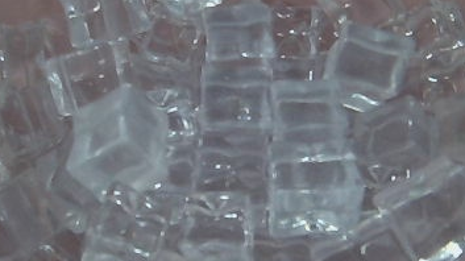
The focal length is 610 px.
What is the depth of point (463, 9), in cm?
21.2
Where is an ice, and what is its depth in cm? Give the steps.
Position in the image: (120, 131)
Opposite edges: (115, 181), (118, 87)
Size in pixels = √((118 - 115)² + (181 - 87)²) = 94 px
Actual size ≈ 2.8 cm
Distance from the camera = focal length × actual size / size in pixels = 610 × 2.8 / 94 = 18.2 cm
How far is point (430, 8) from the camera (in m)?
0.208
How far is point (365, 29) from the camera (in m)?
0.199
